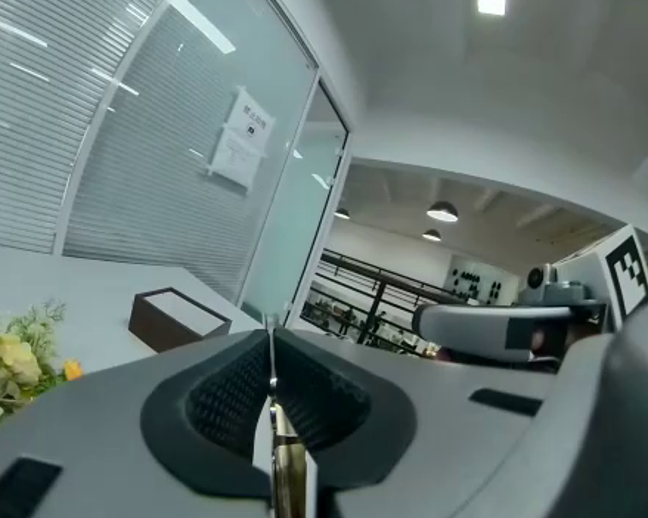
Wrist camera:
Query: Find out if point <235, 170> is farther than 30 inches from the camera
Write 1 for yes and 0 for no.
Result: 1
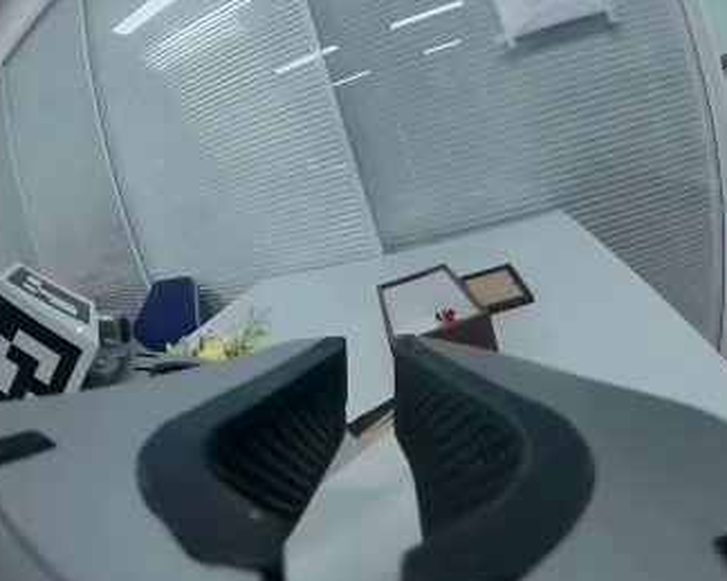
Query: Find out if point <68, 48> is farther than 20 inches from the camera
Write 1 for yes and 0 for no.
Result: 1
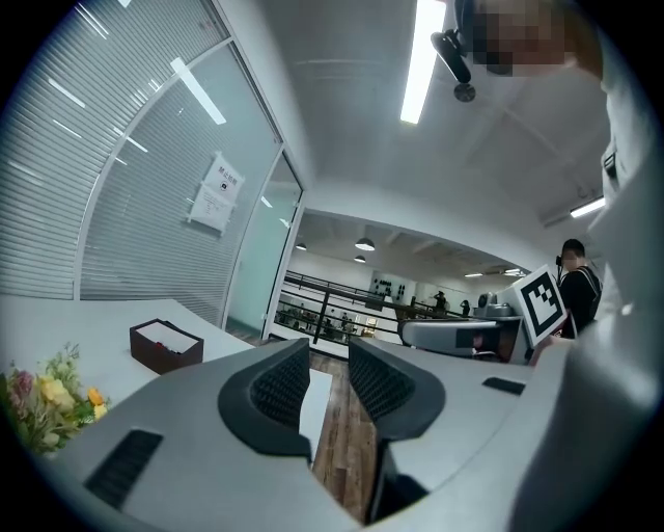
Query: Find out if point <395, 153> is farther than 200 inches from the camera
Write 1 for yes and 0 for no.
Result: 0
